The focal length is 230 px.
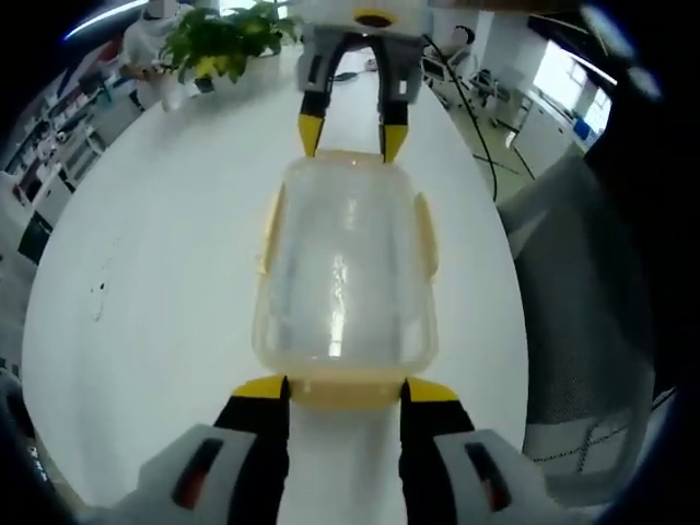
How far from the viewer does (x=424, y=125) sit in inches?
15.93

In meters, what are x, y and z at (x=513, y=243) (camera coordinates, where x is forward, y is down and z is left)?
(0.294, -0.043, -0.260)

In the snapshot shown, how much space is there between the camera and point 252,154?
12.66 inches

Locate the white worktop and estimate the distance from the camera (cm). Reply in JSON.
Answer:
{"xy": [153, 252], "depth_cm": 23.2}

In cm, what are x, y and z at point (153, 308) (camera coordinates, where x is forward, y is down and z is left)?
(19.9, 4.5, 23.0)

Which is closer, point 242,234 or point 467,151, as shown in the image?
point 242,234

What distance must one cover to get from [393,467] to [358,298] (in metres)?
0.163

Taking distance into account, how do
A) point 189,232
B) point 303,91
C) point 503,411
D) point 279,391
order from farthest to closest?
point 189,232, point 503,411, point 303,91, point 279,391

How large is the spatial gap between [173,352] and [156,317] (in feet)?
0.166

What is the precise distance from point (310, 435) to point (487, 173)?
2344mm

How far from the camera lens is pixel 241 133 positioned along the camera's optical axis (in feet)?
1.168

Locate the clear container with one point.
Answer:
(343, 273)

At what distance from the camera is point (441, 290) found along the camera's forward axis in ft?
0.762

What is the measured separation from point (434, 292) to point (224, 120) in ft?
1.786

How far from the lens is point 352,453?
15.5 cm

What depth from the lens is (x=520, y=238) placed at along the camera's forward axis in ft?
0.934

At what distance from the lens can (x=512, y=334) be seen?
0.212 meters

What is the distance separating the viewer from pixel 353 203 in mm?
220

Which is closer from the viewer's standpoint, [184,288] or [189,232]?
[184,288]
